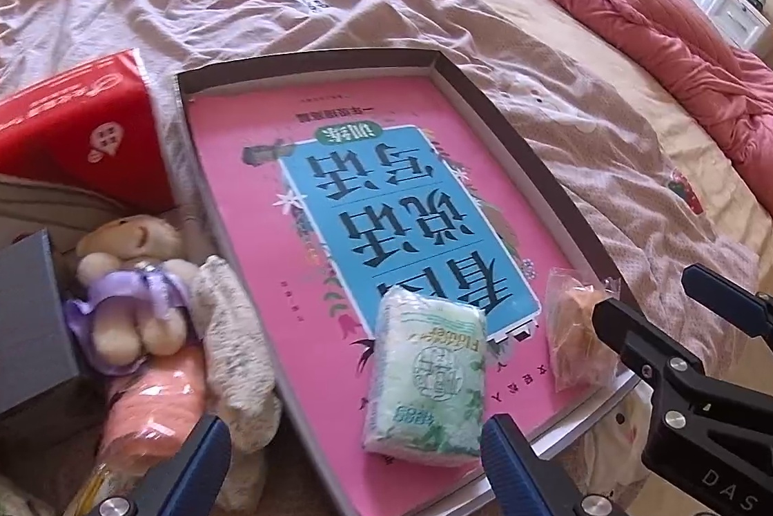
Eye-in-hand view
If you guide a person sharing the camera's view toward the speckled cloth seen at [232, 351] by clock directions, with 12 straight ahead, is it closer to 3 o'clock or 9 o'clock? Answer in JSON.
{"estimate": "9 o'clock"}
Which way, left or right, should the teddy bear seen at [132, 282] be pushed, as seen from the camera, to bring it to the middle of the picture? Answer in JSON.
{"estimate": "right"}
